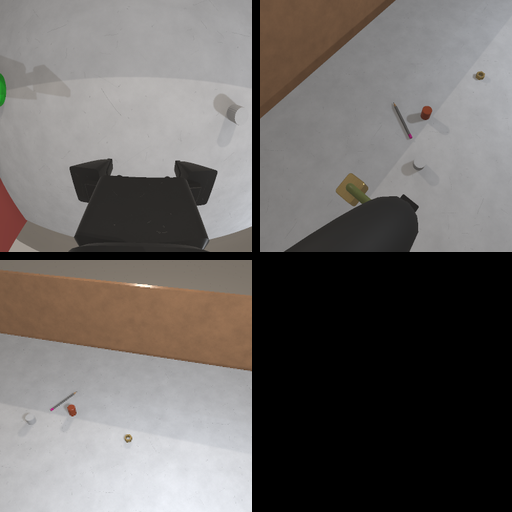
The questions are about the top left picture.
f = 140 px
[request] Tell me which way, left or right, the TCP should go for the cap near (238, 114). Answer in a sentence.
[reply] To grasp the cap near (238, 114), the jaws have to slide right.
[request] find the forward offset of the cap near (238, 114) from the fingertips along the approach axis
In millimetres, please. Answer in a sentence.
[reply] The remaining forward travel before the fingers are even with the cap near (238, 114) is 82 millimetres.
